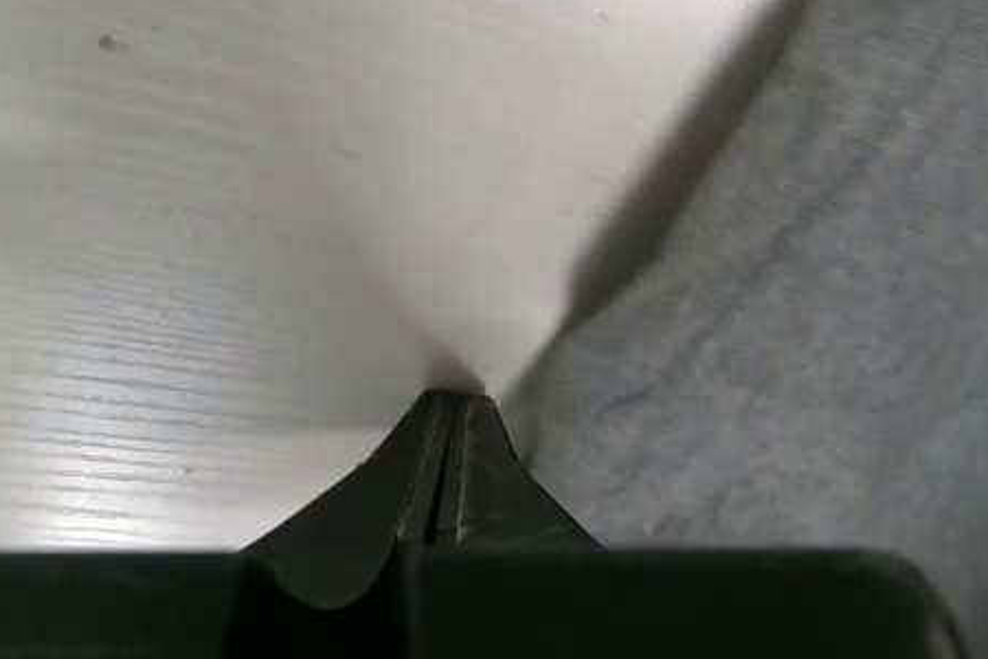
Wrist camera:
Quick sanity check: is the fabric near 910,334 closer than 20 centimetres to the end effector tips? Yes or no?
yes
